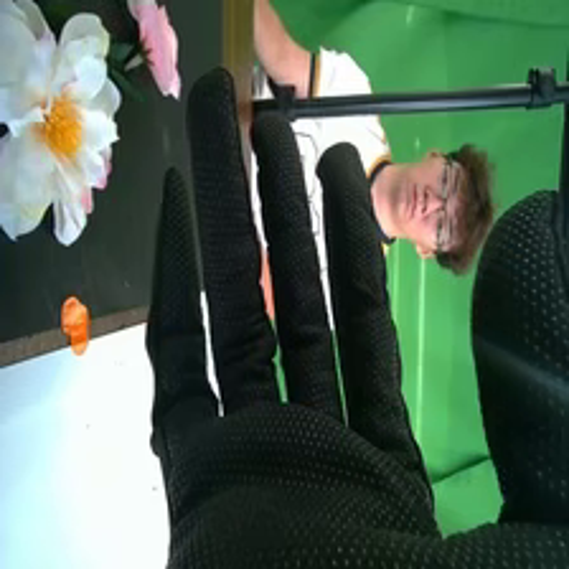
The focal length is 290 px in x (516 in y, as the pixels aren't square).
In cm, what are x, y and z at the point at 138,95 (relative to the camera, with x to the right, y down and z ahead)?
(-11.5, -8.1, 21.9)

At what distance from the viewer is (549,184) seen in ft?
3.98

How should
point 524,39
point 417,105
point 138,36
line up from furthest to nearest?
point 524,39, point 417,105, point 138,36

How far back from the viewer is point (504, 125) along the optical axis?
1.22m

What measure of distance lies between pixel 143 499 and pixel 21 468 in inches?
3.88

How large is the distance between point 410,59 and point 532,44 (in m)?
0.49

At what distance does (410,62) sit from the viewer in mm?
1275

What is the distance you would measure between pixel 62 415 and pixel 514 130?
1.58 meters

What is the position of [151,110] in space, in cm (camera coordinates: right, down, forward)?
(-11.2, -7.9, 23.4)

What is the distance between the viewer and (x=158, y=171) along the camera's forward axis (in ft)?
0.81

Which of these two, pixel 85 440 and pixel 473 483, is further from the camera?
pixel 473 483

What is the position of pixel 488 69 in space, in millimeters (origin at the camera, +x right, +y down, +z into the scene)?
(876, -520, 1234)

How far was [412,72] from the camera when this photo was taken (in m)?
1.27

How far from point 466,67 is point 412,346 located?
733mm

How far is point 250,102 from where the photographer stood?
1.642 feet

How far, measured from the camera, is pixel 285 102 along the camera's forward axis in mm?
496

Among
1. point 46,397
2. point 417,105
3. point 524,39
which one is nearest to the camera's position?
point 46,397

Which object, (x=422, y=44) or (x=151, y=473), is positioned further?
(x=422, y=44)

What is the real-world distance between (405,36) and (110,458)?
1.43 meters

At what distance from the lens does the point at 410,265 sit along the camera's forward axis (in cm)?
133.7

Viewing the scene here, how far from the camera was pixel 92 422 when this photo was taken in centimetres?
18.3

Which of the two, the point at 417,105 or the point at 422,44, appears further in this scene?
the point at 422,44

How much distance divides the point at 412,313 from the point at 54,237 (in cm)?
137.8
